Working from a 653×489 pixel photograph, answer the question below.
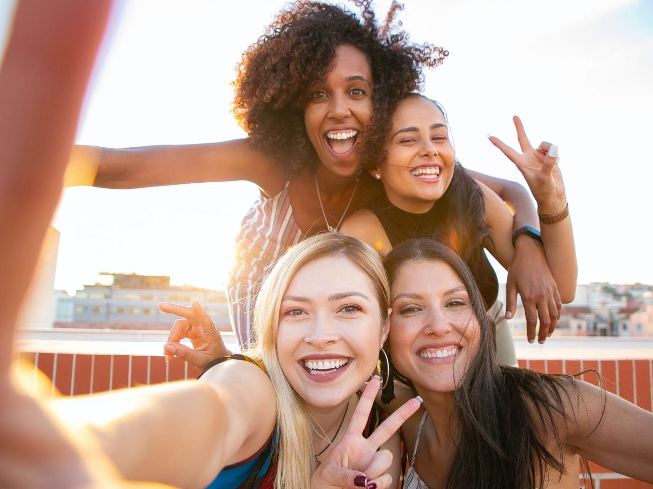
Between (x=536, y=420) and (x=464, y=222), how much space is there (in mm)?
1196

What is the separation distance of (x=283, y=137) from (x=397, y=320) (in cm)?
147

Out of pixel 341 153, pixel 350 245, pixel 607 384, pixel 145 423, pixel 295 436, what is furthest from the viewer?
pixel 607 384

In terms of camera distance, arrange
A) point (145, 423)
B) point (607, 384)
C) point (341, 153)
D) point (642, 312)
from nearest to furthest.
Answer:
point (145, 423) < point (341, 153) < point (607, 384) < point (642, 312)

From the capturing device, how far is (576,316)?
190 ft

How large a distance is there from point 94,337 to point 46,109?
269 inches

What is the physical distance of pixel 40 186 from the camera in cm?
38

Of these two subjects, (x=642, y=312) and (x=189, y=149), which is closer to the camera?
(x=189, y=149)

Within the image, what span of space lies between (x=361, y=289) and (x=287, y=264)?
0.37 metres

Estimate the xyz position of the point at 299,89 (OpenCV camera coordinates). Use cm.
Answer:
(-17, -95, 323)

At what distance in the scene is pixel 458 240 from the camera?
10.1ft

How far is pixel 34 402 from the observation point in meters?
0.45

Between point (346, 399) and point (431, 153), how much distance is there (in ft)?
4.72

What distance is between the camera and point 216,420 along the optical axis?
4.51 ft

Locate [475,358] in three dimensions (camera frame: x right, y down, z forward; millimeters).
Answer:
(699, 537, 2465)

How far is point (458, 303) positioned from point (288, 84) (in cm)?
164

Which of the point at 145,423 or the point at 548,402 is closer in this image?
the point at 145,423

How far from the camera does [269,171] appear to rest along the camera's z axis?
10.9 feet

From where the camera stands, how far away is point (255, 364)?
7.04ft

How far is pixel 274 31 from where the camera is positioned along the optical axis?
134 inches

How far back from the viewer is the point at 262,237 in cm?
334

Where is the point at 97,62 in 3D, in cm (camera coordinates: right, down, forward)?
(-16, -13, 37)
